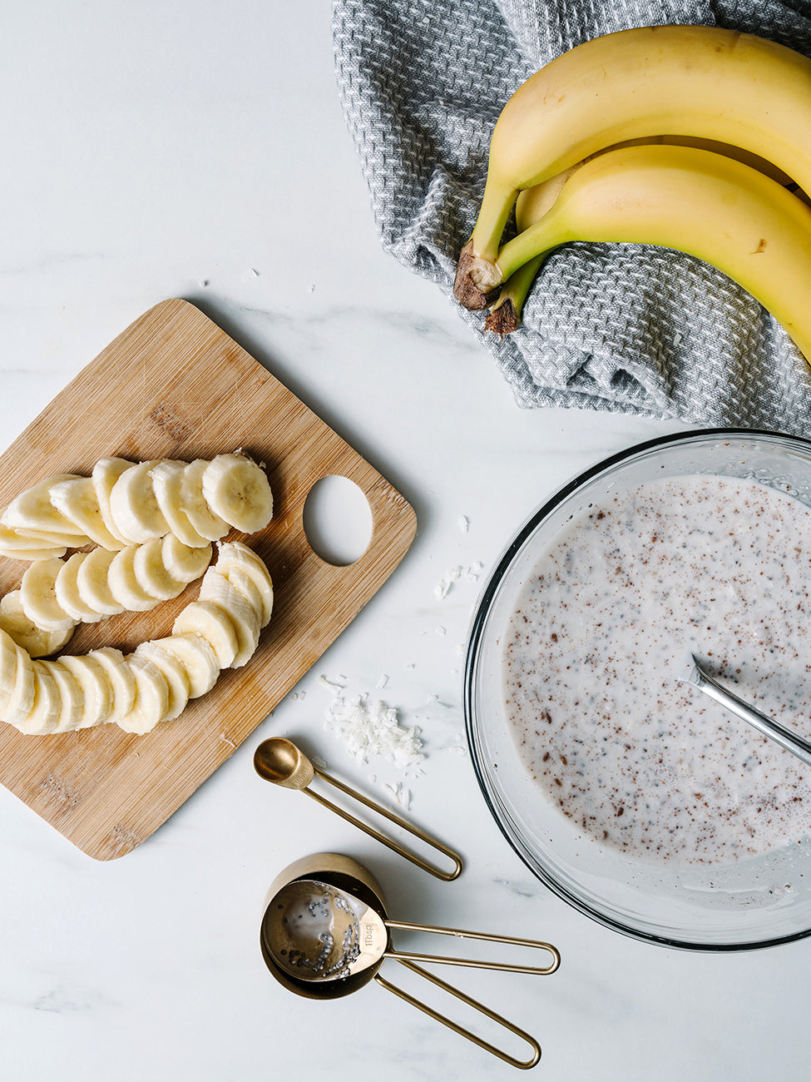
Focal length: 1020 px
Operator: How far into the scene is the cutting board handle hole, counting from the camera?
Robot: ~44.8 centimetres
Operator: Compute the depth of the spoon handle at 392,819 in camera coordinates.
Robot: ~43.9 centimetres
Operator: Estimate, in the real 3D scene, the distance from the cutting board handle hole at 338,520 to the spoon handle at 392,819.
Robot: ~13.1 centimetres
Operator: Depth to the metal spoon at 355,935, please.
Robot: ~44.2 centimetres
